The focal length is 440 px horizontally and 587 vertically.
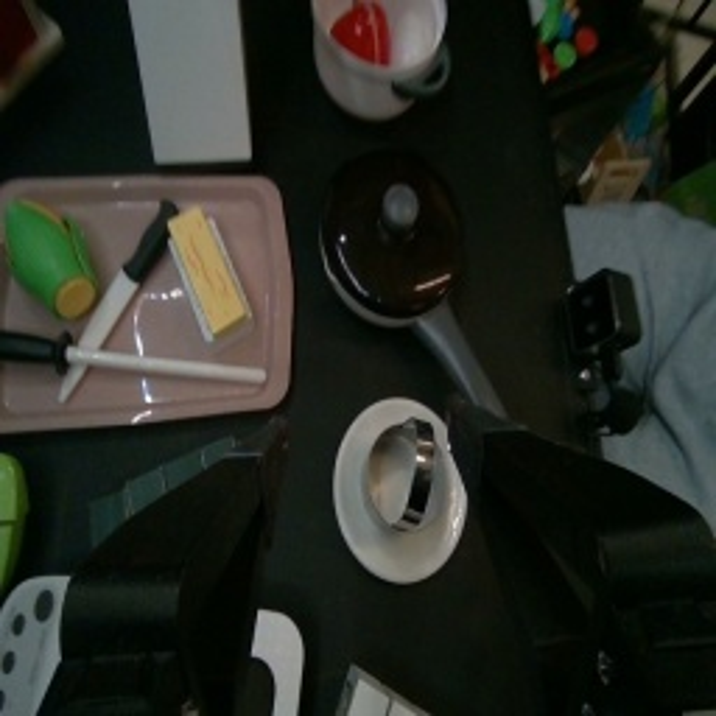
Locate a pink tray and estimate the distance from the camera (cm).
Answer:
(141, 295), 35.4 cm

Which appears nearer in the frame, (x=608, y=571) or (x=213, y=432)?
(x=608, y=571)

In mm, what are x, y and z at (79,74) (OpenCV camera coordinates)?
(-266, -205, 413)

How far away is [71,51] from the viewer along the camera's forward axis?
41.9cm

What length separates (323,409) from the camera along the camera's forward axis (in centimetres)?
34.9

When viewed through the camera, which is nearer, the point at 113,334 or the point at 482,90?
the point at 113,334

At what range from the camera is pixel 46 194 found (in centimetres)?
36.3

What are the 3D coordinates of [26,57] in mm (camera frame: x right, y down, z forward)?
(-287, -197, 375)

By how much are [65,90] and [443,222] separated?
36.1 centimetres

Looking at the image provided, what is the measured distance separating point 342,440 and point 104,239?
0.776ft

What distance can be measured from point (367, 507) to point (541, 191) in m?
0.307

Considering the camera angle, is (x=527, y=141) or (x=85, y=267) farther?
(x=527, y=141)

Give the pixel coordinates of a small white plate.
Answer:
(359, 521)

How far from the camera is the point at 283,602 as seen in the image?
1.017 feet

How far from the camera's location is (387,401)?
0.350 m

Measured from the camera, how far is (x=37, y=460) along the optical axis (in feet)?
1.029

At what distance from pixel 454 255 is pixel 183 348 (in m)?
0.228

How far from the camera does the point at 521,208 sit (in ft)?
1.441

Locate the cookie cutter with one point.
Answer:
[406,474]

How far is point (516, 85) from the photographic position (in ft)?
1.605
